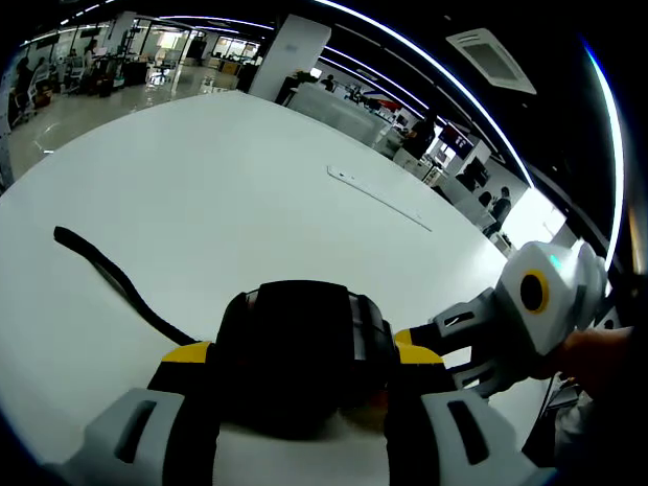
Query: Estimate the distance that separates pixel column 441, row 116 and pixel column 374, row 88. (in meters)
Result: 1.971
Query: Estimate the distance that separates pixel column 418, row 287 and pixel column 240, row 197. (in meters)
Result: 0.266
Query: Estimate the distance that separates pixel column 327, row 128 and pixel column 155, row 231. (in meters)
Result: 0.863
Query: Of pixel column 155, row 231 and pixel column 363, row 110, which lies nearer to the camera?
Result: pixel column 155, row 231
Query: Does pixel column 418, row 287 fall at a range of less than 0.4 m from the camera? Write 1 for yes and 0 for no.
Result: 1
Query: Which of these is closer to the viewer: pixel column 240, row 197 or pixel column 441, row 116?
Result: pixel column 240, row 197
